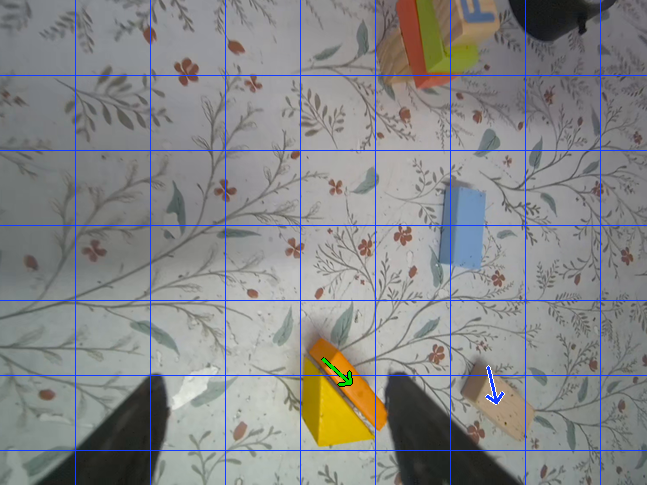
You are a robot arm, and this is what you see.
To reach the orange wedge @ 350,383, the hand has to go right.
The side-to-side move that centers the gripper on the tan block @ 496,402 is 177 millimetres to the right.
